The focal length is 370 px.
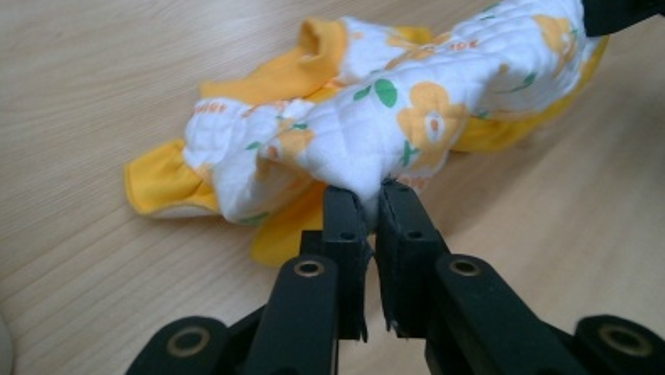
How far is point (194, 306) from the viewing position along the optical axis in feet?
0.563

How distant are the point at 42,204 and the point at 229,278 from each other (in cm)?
10.7

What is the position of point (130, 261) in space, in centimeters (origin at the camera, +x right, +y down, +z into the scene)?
(-10.0, 3.7, 17.9)

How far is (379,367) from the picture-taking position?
0.556 feet

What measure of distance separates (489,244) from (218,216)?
155 millimetres

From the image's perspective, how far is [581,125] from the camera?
27.8cm

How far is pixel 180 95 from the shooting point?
0.240m

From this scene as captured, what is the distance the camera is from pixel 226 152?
19.4cm

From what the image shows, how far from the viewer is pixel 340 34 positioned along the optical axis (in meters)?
0.244

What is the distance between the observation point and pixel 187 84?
0.245 m

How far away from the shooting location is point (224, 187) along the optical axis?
16.6 cm

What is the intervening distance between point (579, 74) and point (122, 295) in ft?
0.813

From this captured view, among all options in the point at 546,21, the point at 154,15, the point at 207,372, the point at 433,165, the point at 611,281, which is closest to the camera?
the point at 207,372

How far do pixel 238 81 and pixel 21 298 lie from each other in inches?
6.31

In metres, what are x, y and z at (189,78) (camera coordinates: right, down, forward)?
(-0.098, -0.075, 0.249)

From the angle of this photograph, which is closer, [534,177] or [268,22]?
[534,177]

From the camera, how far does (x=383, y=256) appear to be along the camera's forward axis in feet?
0.298

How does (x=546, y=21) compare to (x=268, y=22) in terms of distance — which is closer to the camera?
(x=546, y=21)

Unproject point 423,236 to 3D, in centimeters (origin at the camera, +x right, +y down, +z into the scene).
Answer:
(1.9, 1.0, 7.8)

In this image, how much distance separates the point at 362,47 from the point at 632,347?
0.730 ft

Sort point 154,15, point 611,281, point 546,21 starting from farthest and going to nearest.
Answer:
point 154,15 → point 611,281 → point 546,21

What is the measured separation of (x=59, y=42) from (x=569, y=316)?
0.363m
